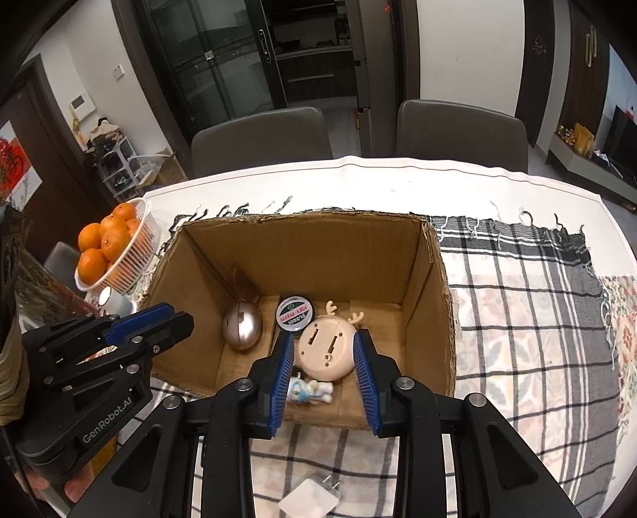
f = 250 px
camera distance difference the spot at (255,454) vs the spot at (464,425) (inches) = 6.2
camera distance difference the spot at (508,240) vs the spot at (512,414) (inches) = 5.1
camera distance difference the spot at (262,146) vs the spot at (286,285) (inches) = 8.9
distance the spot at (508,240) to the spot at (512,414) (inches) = 10.6
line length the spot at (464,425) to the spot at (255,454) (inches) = 10.0
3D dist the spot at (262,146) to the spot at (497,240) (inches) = 20.7
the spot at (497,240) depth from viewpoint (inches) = 12.6
